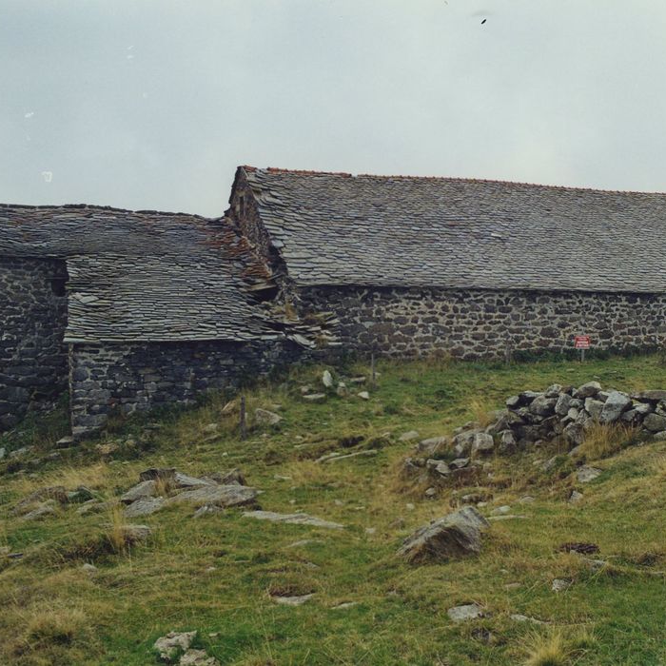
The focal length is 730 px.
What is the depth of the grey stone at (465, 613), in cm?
555.1
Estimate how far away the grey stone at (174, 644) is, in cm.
528.1
